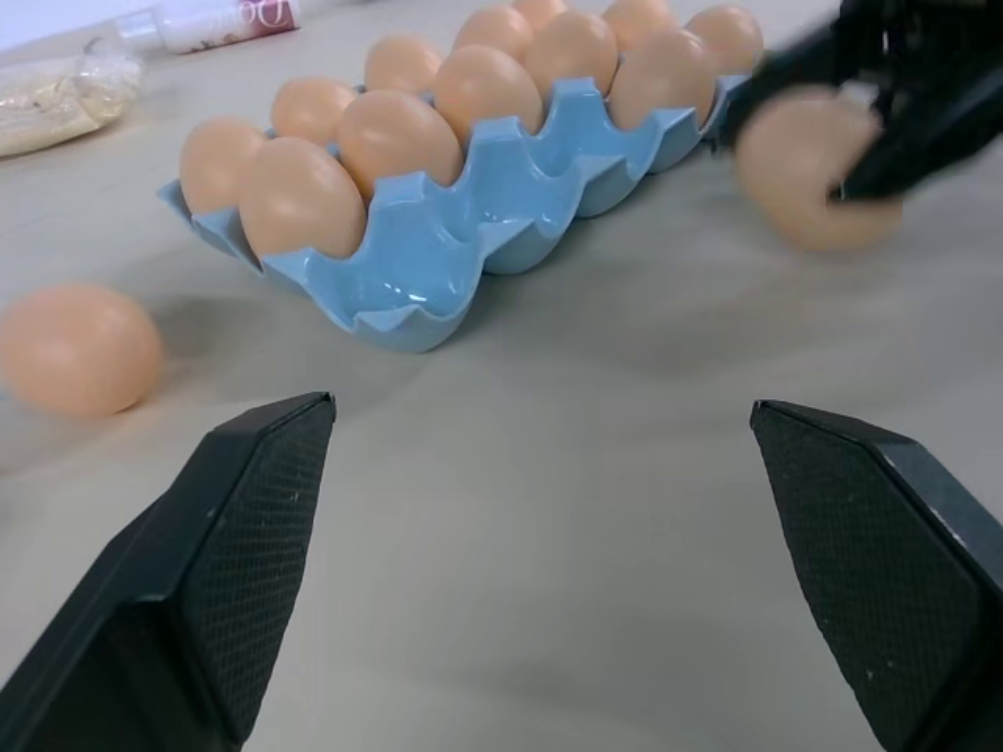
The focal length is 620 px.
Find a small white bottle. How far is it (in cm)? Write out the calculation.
Position in the image: (182, 27)
Edge pixels: (118, 27), (298, 27)
Size in pixels = 298 - 118 = 180 px
Physical size: about 14.2 cm
Depth = focal length * physical size / size in pixels = 620 * 14.2 / 180 = 48.9 cm
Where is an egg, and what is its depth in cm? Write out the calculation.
Position in the image: (221, 148)
Edge pixels: (192, 210), (236, 118)
Size in pixels = sqrt((236 - 192)^2 + (210 - 118)^2) = 102 px
Physical size: about 3.7 cm
Depth = focal length * physical size / size in pixels = 620 * 3.7 / 102 = 22.5 cm
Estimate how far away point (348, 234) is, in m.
0.194
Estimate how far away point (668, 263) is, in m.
0.209
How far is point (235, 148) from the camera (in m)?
0.216
